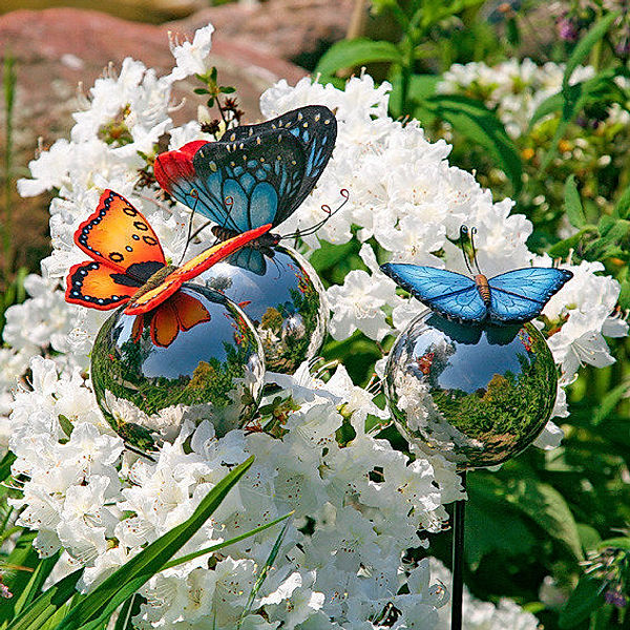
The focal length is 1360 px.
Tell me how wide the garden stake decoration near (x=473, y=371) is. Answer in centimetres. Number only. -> 9.8
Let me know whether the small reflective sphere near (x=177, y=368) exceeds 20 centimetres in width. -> no
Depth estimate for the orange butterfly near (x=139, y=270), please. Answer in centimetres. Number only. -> 80.2
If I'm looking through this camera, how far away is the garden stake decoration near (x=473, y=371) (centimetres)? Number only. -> 78.7
